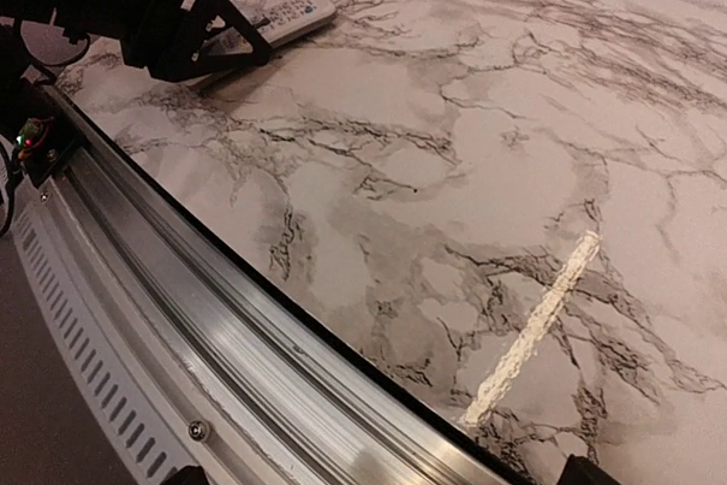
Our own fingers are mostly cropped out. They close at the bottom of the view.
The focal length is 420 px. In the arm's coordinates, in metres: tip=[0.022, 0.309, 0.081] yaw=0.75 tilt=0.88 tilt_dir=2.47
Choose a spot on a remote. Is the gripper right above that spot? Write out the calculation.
Remote: at (301, 15)
Spot straight below the gripper: (414, 464)
Error right in the image ~ -0.072 m
Error up in the image ~ 0.313 m
Image right, in the arm's axes = (cos(yaw), sin(yaw)) = (cos(0.75), sin(0.75)) = (0.732, 0.682)
Image up, in the arm's axes = (-sin(yaw), cos(yaw)) = (-0.682, 0.732)
Move = error right * image right + error up * image up = -0.072 * (0.732, 0.682) + 0.313 * (-0.682, 0.732) = (-0.266, 0.180) m
Target = tip + move = (0.022, 0.309) + (-0.266, 0.180) = (-0.244, 0.489) m
Distance to move = sqrt((-0.266)**2 + 0.180**2) = 0.321 m
Lined up (within 0.02 m)? 0.321 >= 0.02, so no
